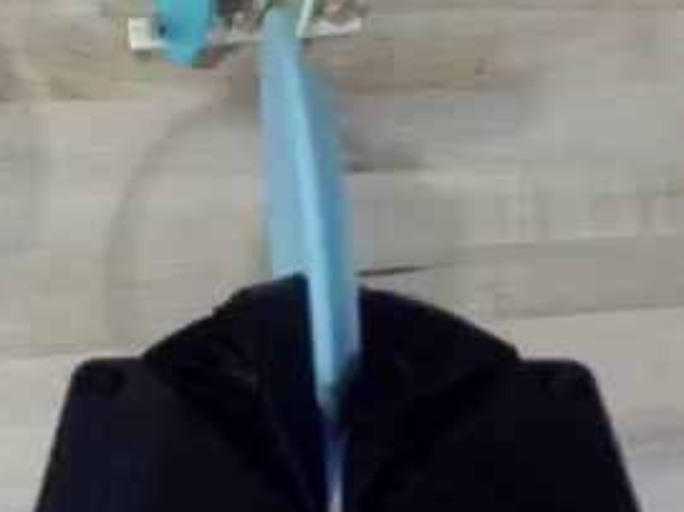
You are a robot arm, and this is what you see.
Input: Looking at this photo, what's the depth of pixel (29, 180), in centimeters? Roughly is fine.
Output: 49 centimeters.
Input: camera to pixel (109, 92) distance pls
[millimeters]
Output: 496 millimeters.
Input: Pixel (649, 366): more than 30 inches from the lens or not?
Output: Nope.
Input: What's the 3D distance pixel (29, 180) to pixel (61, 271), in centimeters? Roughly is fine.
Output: 5 centimeters.
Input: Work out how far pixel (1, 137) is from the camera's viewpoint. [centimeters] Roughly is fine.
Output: 49 centimeters.
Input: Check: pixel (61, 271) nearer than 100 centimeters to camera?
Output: Yep.
